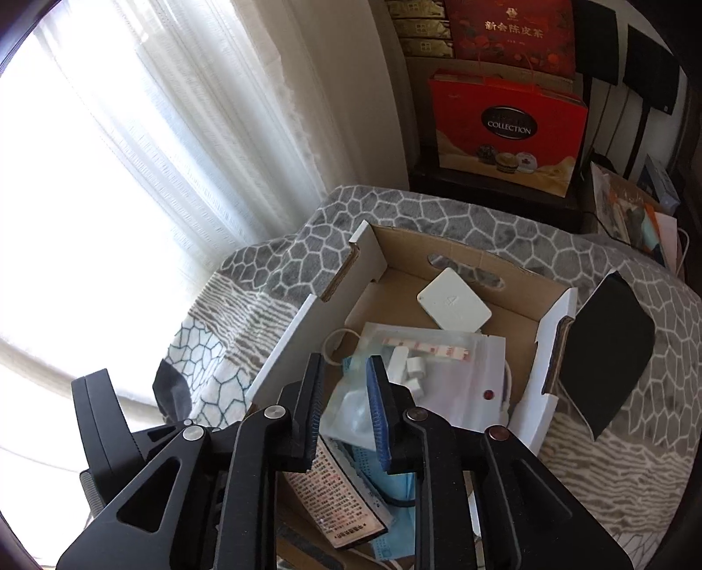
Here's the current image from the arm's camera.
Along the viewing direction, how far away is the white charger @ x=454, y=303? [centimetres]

20.2 centimetres

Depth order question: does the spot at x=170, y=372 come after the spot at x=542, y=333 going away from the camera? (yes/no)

yes

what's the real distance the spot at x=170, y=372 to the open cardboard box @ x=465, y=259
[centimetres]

46.1 centimetres

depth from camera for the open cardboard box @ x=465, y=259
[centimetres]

19.2 centimetres

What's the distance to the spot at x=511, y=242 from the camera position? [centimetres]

23.7 centimetres

